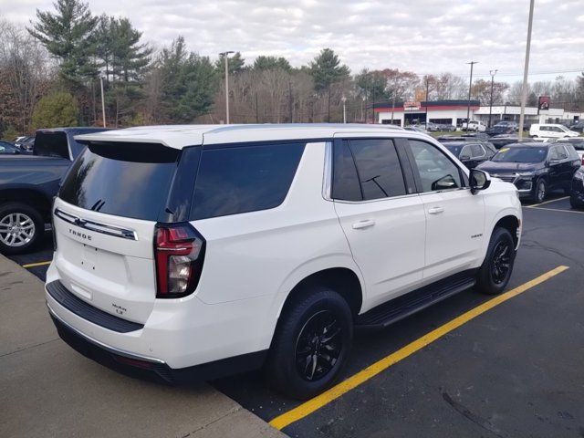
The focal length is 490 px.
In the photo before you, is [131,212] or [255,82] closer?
[131,212]

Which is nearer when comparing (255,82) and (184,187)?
(184,187)

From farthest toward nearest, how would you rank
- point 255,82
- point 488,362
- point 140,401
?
point 255,82
point 488,362
point 140,401

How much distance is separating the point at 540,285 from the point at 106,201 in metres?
5.21

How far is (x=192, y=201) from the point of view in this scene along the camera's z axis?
109 inches

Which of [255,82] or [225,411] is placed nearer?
[225,411]

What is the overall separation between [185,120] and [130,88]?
25.0 ft

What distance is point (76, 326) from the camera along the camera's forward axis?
3.14m

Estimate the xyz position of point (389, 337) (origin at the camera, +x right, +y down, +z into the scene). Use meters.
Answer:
(0.89, 1.09, 4.47)

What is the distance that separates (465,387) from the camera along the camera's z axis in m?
3.57

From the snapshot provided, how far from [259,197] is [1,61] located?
200 ft

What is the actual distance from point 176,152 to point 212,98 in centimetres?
6360

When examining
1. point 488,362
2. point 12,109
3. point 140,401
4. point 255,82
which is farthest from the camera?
point 255,82

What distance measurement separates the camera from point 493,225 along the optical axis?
17.0 feet

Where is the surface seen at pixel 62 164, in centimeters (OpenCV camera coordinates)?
(-346, -82, 734)

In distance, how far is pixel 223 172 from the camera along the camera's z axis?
2.94m

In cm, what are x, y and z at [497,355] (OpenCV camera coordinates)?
(173, 115, 409)

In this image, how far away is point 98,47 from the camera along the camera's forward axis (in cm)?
5562

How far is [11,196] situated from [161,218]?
5458 mm

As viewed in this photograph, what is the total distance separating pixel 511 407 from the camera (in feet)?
10.8

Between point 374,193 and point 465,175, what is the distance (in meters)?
1.59

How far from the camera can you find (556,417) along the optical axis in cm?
319

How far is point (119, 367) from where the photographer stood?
2.93 meters
